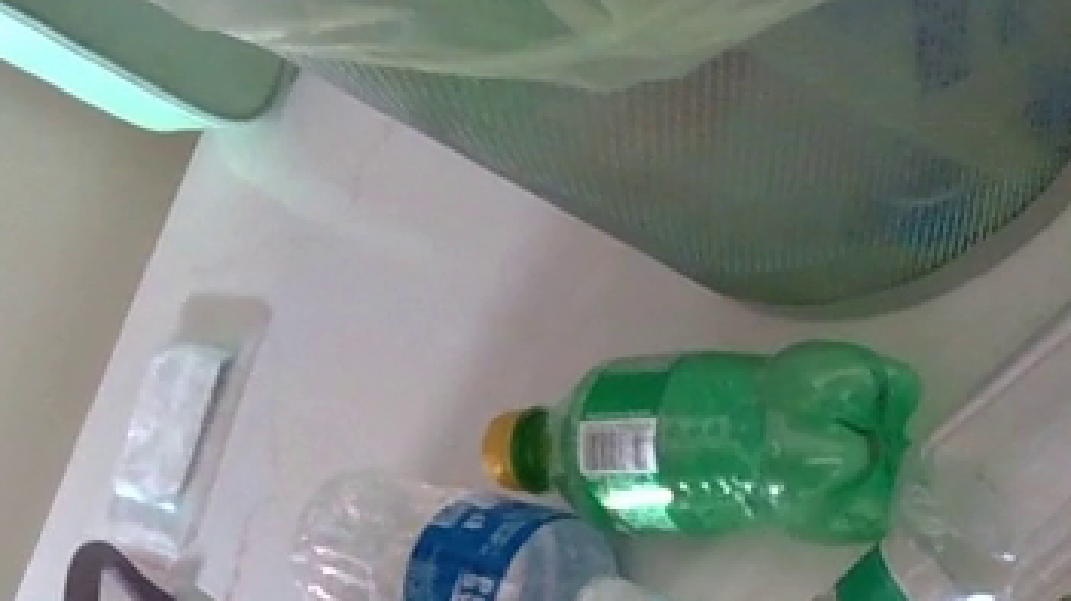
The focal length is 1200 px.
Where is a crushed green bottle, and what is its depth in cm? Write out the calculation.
Position in the image: (739, 434)
Opposite edges: (705, 536), (715, 353)
Apparent size = √((715 − 705)² + (536 − 353)²) = 183 px
Actual size ≈ 5.7 cm
Depth = focal length × actual size / apparent size = 1200 × 5.7 / 183 = 37.4 cm
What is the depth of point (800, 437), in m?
0.352
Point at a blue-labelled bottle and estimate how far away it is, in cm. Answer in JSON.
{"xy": [483, 587], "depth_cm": 38.4}
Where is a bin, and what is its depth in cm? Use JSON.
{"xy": [919, 53], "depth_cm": 30.1}
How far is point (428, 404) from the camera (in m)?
0.529
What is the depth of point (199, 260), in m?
0.690
